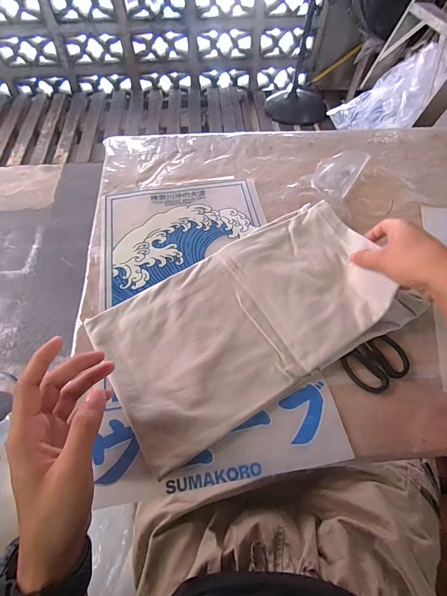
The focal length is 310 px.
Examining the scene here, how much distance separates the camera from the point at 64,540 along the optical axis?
0.21 metres

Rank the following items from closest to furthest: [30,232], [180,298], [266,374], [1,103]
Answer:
[266,374], [180,298], [30,232], [1,103]

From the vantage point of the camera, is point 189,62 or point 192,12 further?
point 189,62

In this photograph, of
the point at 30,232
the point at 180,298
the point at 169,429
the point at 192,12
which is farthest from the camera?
the point at 192,12

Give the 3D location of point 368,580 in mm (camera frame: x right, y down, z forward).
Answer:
(200, 389, 424)

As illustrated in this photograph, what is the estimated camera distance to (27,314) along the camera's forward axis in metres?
1.30

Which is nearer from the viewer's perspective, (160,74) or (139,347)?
(139,347)

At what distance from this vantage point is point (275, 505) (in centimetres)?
53.5

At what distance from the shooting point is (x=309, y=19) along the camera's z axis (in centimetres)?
176.4

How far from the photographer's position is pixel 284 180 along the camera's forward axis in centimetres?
52.0

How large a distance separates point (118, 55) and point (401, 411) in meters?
2.61

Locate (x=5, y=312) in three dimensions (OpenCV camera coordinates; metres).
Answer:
(-0.907, 0.061, 1.280)

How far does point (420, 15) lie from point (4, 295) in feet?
6.40

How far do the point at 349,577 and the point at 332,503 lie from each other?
0.10 metres

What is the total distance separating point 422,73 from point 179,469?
143.6 cm

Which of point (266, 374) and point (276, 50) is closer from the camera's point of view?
point (266, 374)

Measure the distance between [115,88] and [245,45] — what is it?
3.077ft

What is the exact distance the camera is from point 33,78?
2.12m

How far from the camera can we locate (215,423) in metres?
0.31

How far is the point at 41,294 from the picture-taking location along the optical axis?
1.35 metres

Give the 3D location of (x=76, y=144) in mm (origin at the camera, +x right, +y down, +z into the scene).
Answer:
(-899, -934, 1878)

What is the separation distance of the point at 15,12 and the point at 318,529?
109.87 inches

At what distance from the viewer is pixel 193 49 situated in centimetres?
206.2
